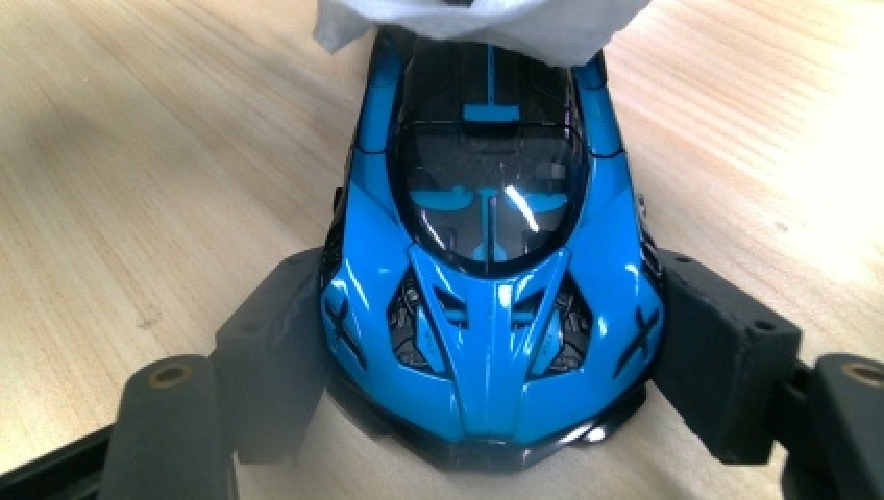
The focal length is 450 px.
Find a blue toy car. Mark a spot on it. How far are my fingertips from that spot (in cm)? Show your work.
Where the fingertips would meet: pixel (477, 275), depth ≈ 11.2 cm
Blue toy car: pixel (493, 303), depth ≈ 7.4 cm
Forward = object depth − fingertip depth = 7.4 − 11.2 = -3.8 cm
Right of the fingertips ≈ 0.0 cm
Down from the fingertips ≈ 0.2 cm
Total distance = √(forward² + right² + down²) = √((-3.8)² + 0.0² + 0.2²) = 3.8 cm
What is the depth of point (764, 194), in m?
0.12
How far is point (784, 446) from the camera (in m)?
0.06
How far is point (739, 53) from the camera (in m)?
0.15
